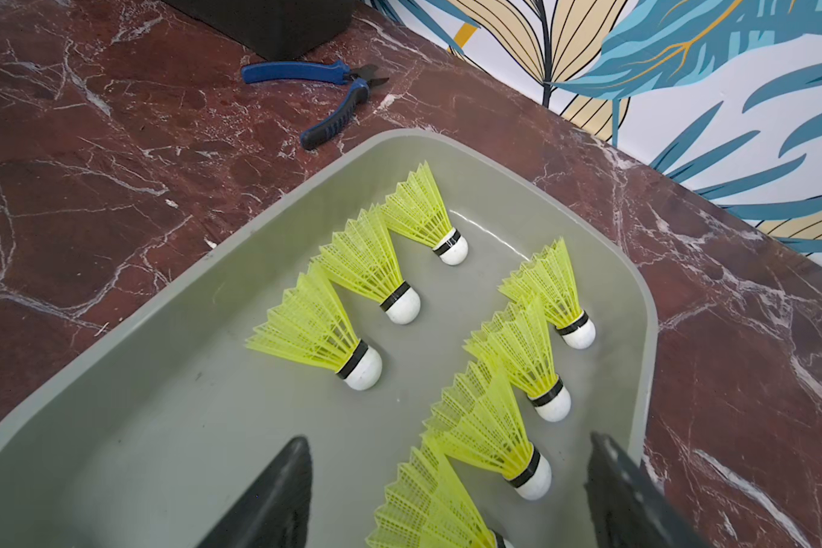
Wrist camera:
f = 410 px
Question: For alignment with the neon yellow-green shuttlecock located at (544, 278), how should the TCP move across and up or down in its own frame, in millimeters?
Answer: right 70 mm / down 83 mm

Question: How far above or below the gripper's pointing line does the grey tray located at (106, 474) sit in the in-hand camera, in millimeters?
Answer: down 110 mm

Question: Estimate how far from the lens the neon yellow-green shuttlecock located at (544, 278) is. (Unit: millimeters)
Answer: 308 mm

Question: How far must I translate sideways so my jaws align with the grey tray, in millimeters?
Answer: left 175 mm

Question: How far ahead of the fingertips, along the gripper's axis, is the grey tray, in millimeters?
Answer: 68 mm

